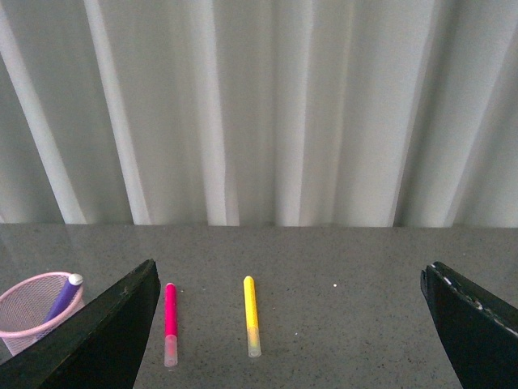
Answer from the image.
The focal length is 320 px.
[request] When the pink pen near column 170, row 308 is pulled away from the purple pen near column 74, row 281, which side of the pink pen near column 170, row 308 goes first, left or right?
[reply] Right
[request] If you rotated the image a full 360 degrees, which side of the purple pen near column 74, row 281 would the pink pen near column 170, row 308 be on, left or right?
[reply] Right
